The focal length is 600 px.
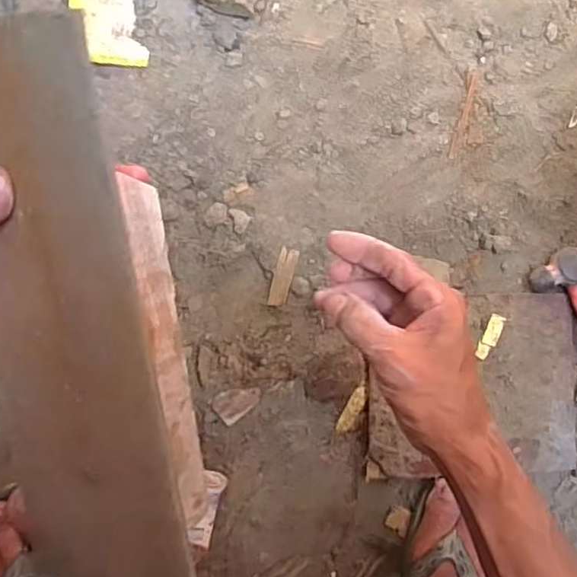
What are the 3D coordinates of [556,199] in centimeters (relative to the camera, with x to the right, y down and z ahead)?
(27.5, -9.1, 57.0)

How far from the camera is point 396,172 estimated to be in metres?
0.576

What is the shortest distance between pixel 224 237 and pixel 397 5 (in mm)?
286

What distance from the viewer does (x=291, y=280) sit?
1.942 ft

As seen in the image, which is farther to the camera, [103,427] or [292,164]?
[292,164]

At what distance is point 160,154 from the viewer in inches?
22.96

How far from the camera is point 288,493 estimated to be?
1.970 ft

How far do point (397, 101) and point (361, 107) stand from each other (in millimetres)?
37

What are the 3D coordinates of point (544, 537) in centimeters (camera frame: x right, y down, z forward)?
(15.5, 14.9, 35.5)

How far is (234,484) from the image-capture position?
60.2 cm

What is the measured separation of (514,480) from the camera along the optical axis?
359mm

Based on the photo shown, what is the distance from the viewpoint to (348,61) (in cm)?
57.4

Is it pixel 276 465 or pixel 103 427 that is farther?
pixel 276 465

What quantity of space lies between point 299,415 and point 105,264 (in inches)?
14.61

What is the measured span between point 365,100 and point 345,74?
32mm

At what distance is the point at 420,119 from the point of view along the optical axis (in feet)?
1.889

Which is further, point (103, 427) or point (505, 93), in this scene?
point (505, 93)

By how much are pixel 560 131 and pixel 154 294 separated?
1.450 feet

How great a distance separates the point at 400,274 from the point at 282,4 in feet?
1.089

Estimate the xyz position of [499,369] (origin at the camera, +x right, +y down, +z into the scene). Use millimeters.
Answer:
(207, 79, 568)

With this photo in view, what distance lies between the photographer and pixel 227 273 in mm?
599
